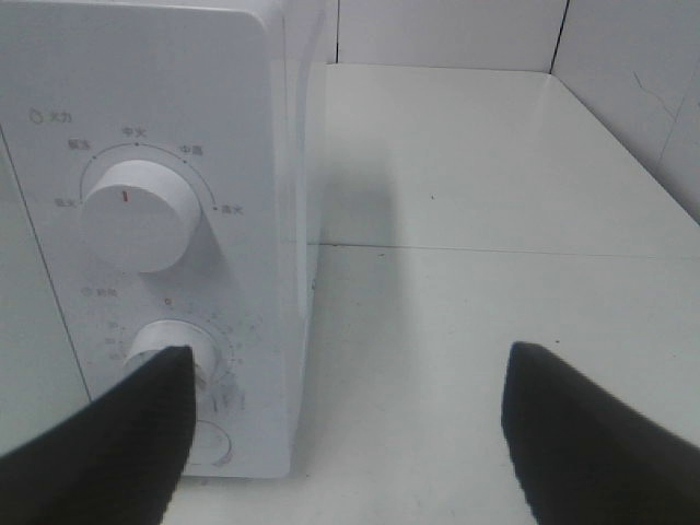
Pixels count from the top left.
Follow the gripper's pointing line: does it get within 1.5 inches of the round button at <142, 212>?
No
